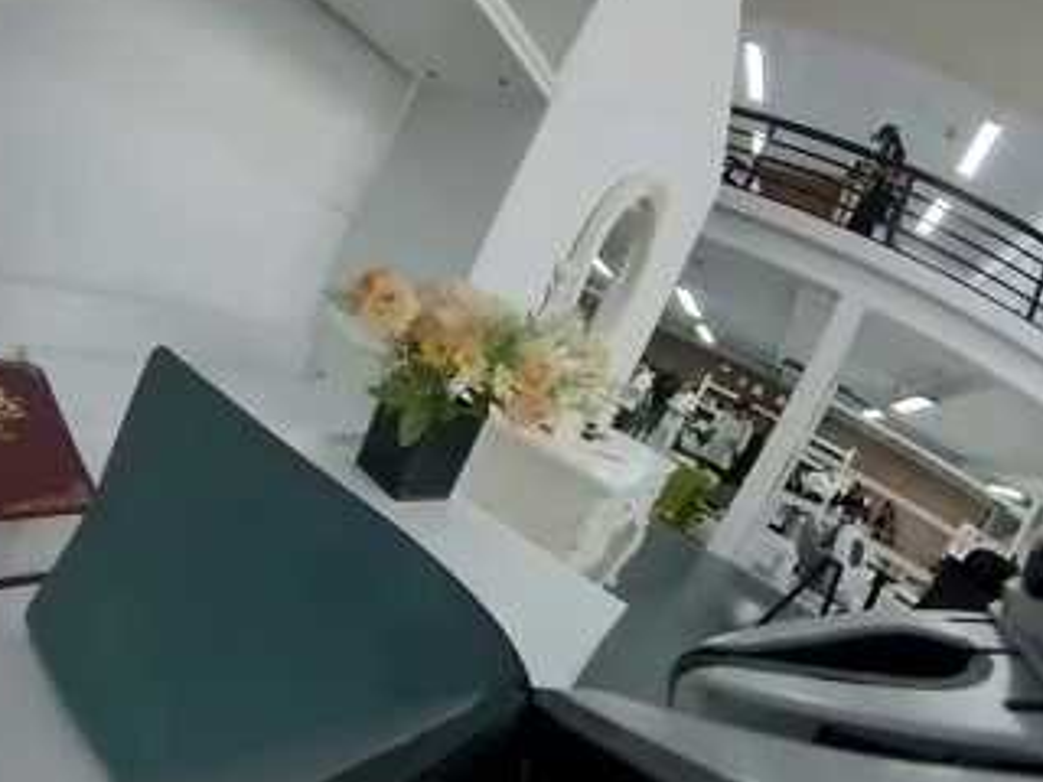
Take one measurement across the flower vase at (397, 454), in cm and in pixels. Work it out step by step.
Real size: about 12.5 cm
Opposite edges: (360, 453), (467, 457)
Size in pixels = sqrt((467 - 360)^2 + (457 - 453)^2) = 107 px
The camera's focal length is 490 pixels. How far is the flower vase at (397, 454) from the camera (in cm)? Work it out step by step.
Depth = focal length * real size / size in pixels = 490 * 12.5 / 107 = 57.2 cm
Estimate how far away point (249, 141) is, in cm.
50.7
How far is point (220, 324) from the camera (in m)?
0.600
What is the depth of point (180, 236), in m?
0.501
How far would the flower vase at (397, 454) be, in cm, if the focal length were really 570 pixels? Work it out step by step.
Depth = focal length * real size / size in pixels = 570 * 12.5 / 107 = 66.6 cm
